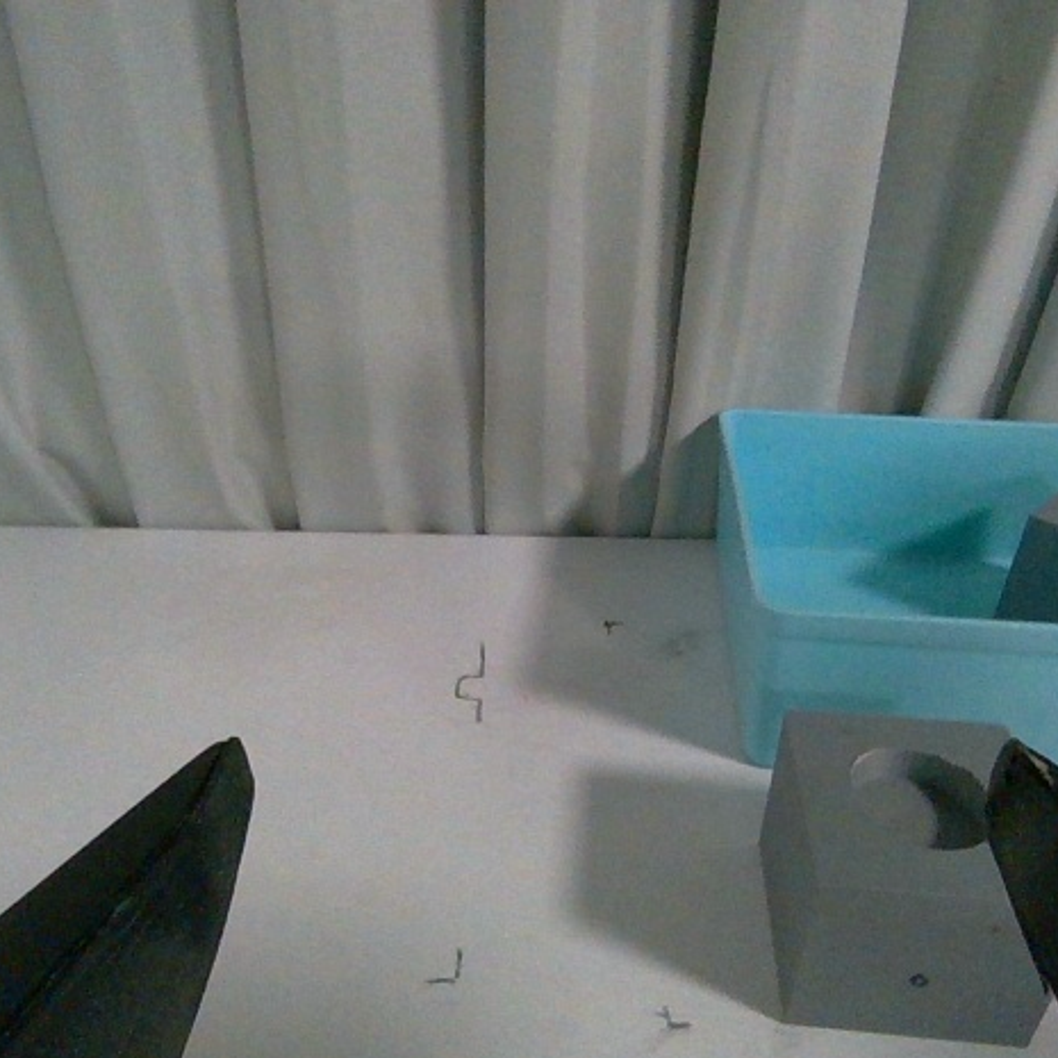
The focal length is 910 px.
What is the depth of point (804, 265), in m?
0.539
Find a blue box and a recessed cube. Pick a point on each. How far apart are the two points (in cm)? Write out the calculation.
Blue box: pixel (870, 533), depth ≈ 63.2 cm
Recessed cube: pixel (895, 931), depth ≈ 31.1 cm
Gap across the image ≈ 18.7 cm
Depth gap = 63.2 − 31.1 = 32.1 cm
Distance = √(gap across the image² + depth gap²) = √(18.7² + 32.1²) = 37.1 cm
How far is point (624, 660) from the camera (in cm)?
54.3
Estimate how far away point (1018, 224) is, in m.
0.530
